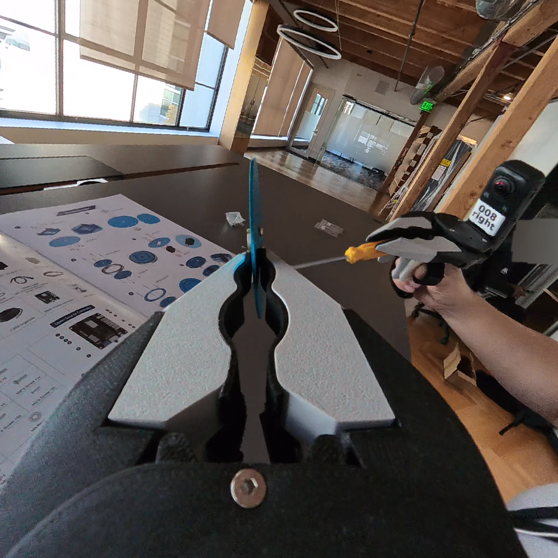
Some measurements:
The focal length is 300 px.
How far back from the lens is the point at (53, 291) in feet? Looks like 0.8 ft.
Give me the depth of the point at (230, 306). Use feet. Around 0.3 ft.
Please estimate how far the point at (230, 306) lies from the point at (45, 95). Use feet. Straight line: 15.2 ft.
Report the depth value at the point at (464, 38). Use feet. The camera is 15.4 ft from the point at (464, 38).
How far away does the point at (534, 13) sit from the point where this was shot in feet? The point at (534, 13) sits about 10.3 ft away.
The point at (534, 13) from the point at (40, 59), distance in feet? approx 16.6 ft
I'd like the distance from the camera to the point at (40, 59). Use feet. Approximately 10.0 ft.
